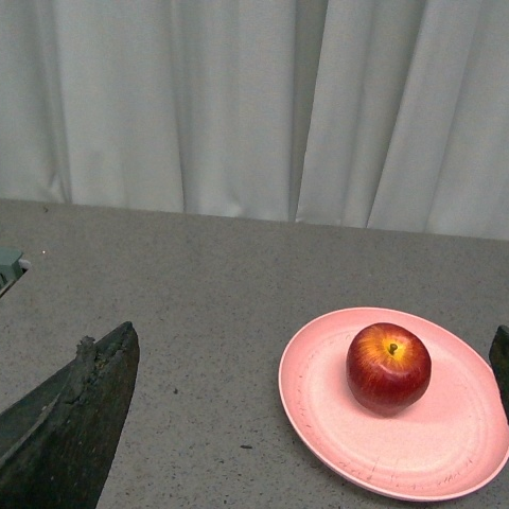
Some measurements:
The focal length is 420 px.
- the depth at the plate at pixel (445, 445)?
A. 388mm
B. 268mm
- A. 388mm
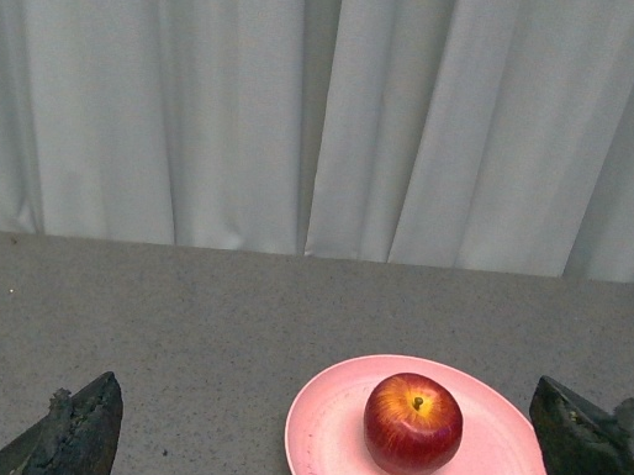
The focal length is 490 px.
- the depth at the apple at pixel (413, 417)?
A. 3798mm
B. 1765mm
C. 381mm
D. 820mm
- C. 381mm
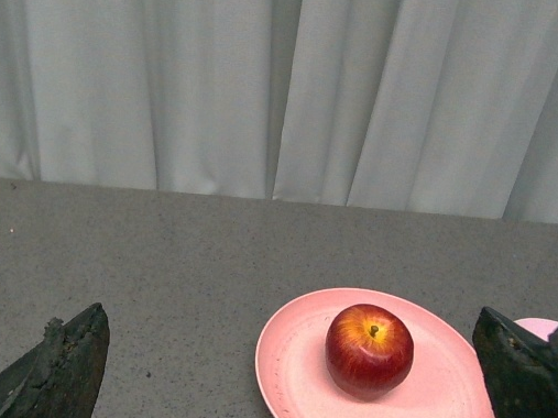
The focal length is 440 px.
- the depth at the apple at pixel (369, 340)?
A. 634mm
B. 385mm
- B. 385mm
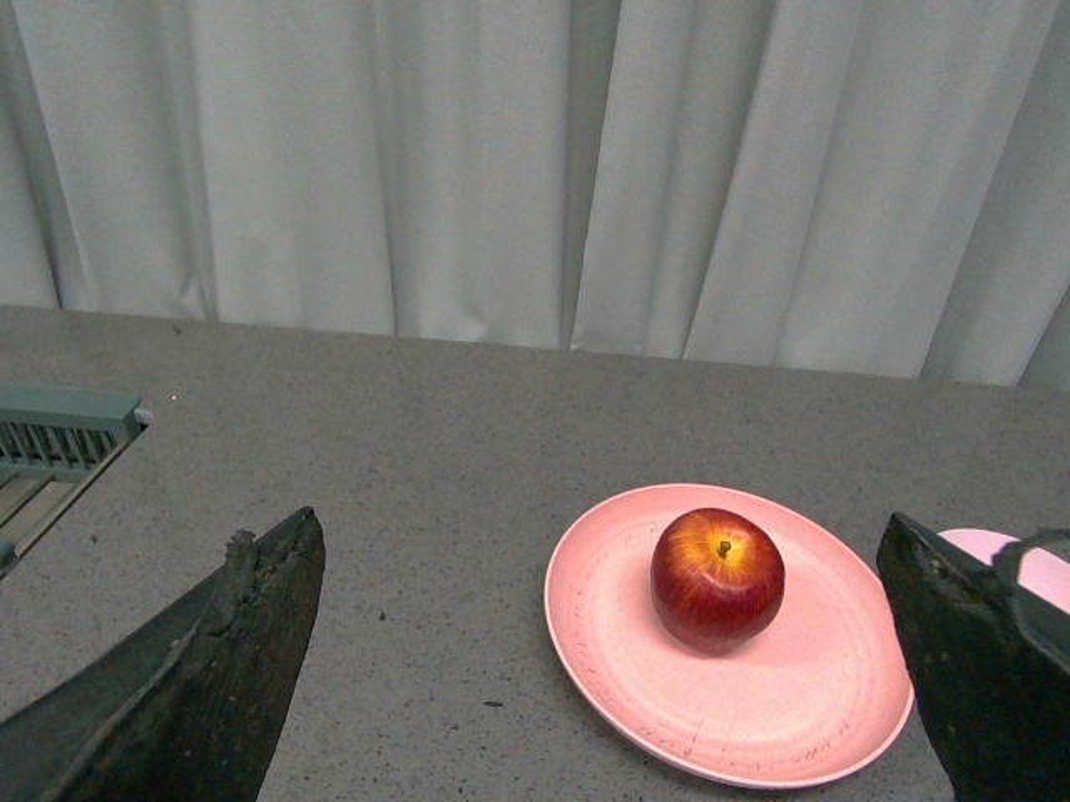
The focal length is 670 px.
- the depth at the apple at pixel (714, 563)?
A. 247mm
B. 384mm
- B. 384mm
